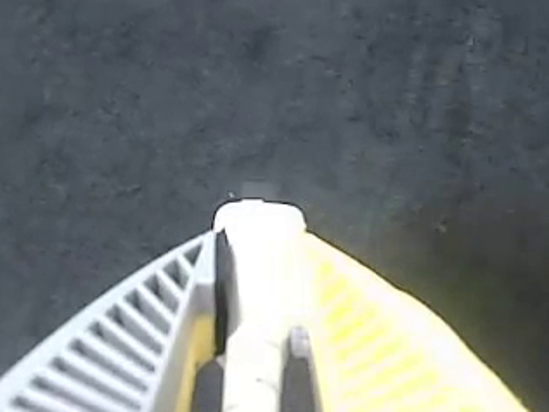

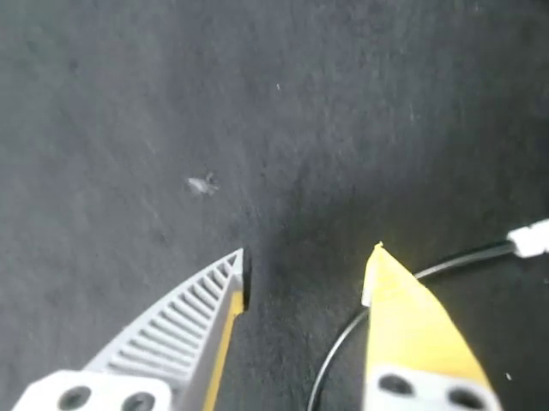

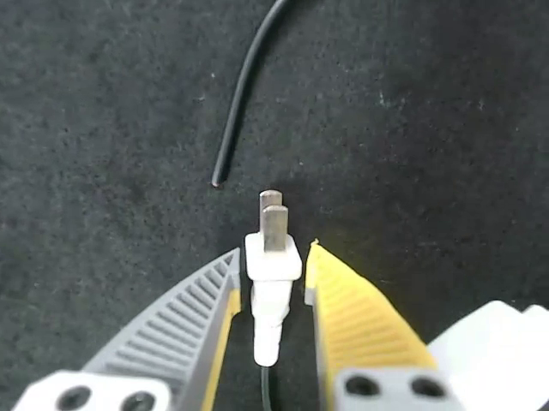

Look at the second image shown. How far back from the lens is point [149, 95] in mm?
140 mm
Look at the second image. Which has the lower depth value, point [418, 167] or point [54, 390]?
point [54, 390]
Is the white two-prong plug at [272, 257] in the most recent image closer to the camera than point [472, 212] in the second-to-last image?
yes
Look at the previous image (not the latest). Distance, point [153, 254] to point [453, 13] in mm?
133 mm
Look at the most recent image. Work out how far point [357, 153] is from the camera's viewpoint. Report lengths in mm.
122 mm
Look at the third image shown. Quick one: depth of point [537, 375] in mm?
116 mm
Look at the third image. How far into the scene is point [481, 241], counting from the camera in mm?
132 mm
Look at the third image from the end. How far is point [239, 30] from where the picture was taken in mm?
232 mm
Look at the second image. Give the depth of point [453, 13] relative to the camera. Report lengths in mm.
128 mm
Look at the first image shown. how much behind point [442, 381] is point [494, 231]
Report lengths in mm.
114 mm
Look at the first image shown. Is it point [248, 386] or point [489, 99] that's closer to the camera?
point [248, 386]
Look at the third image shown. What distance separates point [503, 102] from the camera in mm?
125 mm
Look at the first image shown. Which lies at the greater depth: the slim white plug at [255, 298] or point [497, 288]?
point [497, 288]
